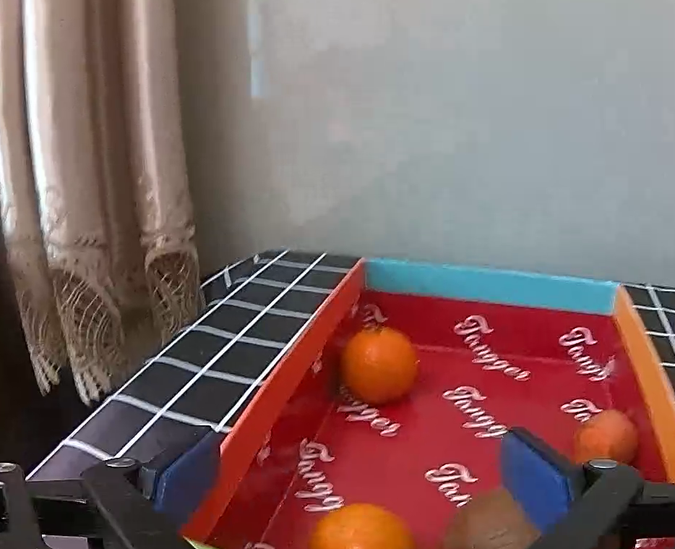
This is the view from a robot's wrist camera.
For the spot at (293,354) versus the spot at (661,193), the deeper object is the spot at (661,193).
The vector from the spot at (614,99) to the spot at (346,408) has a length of 14.6 inches.
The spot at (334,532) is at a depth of 6.6 inches.
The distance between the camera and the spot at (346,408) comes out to 11.3 inches.
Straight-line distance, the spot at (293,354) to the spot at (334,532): 3.4 inches.
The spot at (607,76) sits 16.8 inches from the camera.
